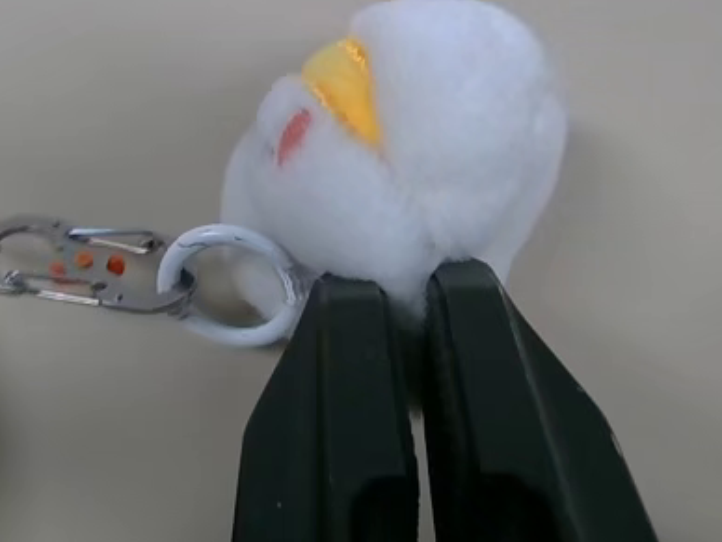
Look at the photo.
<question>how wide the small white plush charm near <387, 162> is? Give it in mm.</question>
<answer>39 millimeters</answer>
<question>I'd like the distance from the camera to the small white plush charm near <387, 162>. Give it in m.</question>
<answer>0.090 meters</answer>
